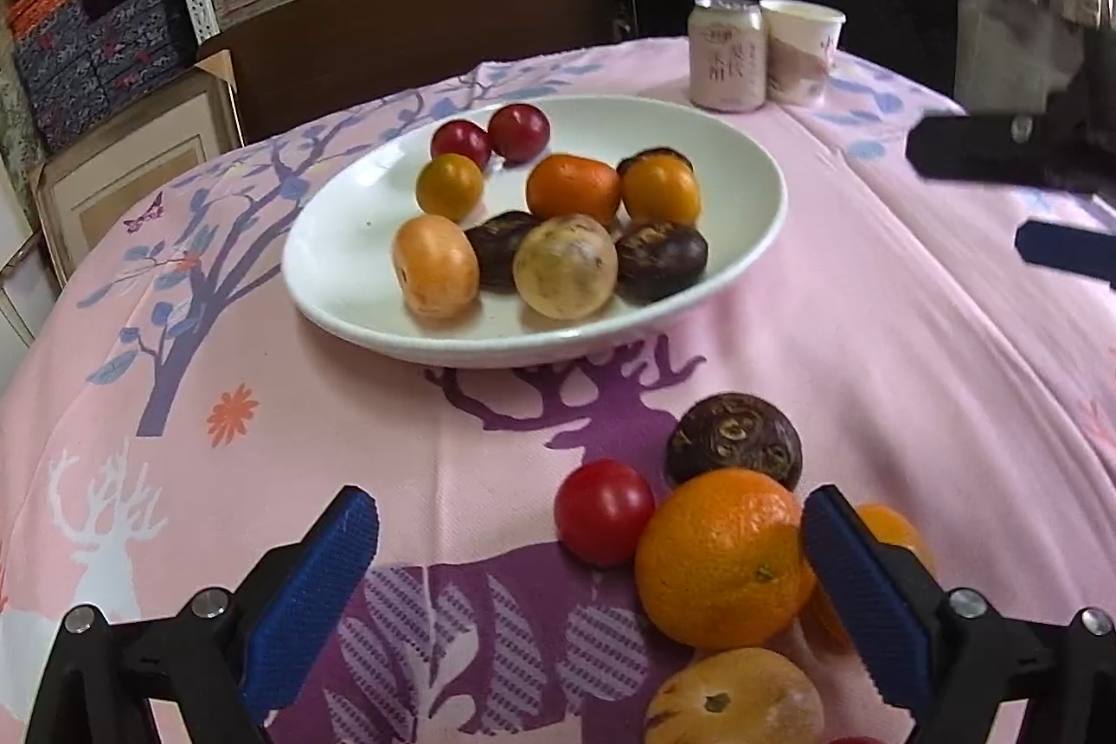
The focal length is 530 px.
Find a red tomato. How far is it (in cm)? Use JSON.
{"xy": [603, 508], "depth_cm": 14.0}
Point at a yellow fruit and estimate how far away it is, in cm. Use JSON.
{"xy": [733, 727], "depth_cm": 8.8}
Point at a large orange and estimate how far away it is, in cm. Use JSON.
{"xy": [723, 574], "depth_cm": 10.8}
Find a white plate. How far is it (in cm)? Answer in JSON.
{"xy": [338, 273], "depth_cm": 25.2}
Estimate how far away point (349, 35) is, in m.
0.885
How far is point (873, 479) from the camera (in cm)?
16.0
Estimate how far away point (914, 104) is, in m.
0.376
